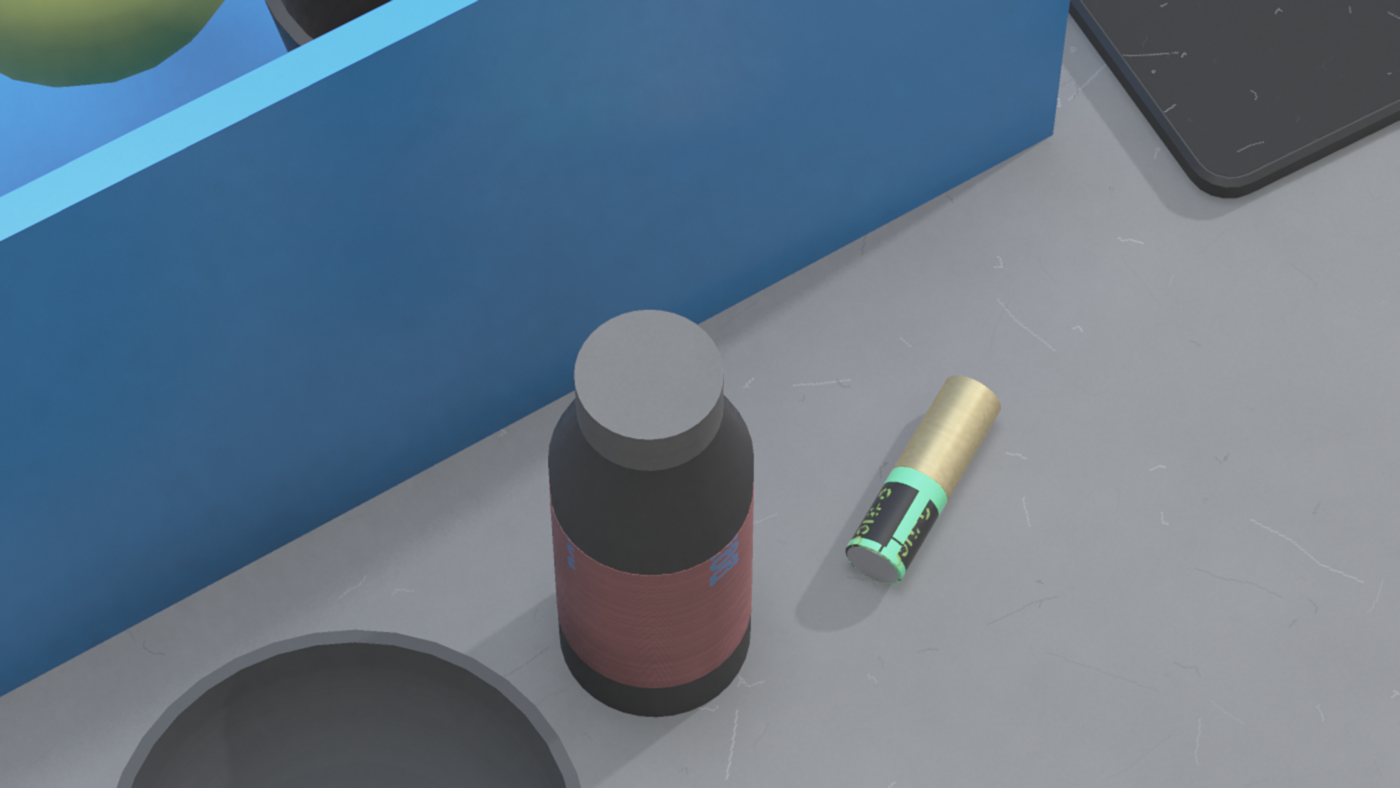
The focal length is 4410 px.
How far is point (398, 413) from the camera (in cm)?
97.7
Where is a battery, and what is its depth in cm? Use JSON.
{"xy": [923, 479], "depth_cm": 98.7}
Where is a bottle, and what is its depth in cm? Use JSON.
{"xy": [652, 518], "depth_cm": 89.9}
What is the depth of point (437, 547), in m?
0.995
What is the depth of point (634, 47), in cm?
91.0
